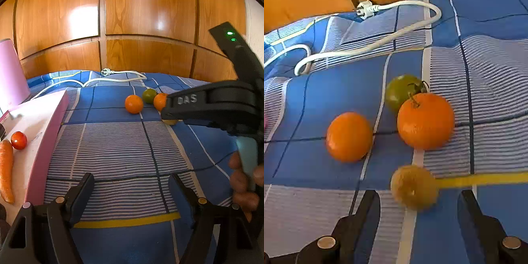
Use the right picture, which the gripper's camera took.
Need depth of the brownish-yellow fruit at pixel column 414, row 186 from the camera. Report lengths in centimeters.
13.0 cm
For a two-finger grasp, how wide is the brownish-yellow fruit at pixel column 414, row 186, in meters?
0.029 m
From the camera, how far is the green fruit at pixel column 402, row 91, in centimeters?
18.1 cm
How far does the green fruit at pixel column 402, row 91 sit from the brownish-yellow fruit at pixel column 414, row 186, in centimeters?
7.9 cm
